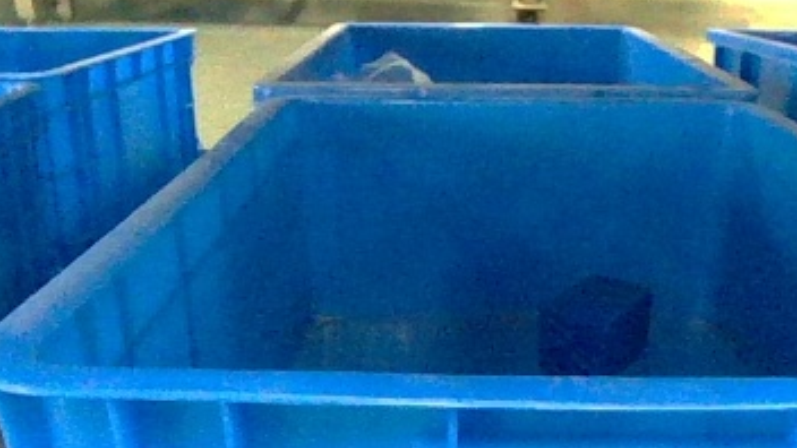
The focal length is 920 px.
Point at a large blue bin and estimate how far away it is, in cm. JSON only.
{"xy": [578, 62], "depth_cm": 101.3}
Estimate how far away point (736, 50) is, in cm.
97.7
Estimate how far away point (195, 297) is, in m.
0.375
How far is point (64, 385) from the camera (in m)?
0.208
